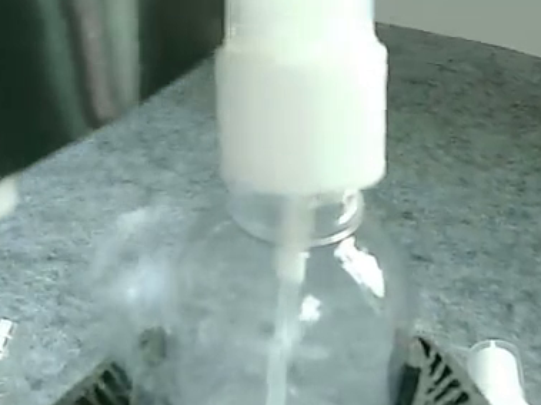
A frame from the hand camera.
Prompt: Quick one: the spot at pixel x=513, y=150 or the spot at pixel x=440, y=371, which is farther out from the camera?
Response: spot at pixel x=513, y=150

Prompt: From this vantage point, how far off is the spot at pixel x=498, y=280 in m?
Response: 0.266

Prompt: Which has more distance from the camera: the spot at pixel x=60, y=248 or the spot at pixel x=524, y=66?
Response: spot at pixel x=524, y=66

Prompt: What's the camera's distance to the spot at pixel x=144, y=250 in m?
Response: 0.270

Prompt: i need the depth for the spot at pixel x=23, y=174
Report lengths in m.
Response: 0.306

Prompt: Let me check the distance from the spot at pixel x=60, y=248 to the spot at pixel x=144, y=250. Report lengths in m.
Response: 0.035

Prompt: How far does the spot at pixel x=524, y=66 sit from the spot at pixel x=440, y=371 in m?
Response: 0.341

